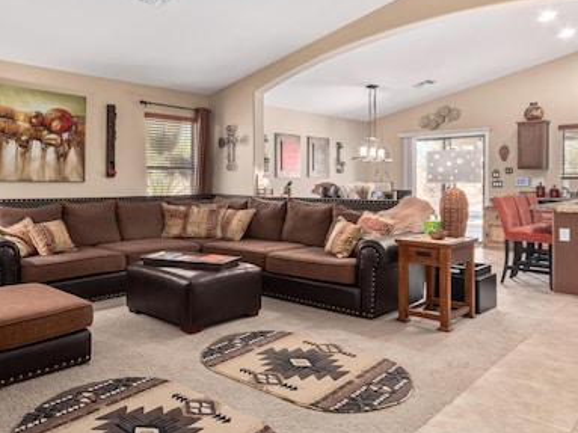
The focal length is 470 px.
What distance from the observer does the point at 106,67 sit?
5296 mm

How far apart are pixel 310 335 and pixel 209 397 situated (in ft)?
3.98

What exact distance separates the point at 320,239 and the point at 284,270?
2.47 ft

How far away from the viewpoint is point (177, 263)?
12.7ft

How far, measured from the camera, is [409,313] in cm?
403

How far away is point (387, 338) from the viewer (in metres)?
3.60

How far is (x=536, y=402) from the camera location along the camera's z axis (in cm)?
269

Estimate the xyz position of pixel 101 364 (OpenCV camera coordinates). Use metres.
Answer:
(-1.16, 0.91, 2.89)

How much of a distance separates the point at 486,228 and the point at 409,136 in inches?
93.6

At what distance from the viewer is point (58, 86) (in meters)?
5.12

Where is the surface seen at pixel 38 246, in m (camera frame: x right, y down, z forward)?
(-2.31, 0.28, 4.18)

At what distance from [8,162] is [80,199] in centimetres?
87

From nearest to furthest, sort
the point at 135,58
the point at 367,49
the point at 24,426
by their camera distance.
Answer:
1. the point at 24,426
2. the point at 135,58
3. the point at 367,49

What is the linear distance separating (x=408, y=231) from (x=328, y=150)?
5.20 m

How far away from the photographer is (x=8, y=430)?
2.11 metres

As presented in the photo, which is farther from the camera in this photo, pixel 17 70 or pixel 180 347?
pixel 17 70

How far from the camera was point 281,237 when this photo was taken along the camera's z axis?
547 centimetres

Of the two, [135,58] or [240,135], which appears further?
[240,135]

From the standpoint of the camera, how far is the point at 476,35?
636 cm

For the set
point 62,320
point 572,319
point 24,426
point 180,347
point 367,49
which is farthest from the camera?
point 367,49

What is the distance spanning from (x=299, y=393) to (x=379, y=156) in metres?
5.74

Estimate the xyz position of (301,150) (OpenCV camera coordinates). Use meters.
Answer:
(0.21, -1.29, 9.06)

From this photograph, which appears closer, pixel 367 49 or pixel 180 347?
pixel 180 347
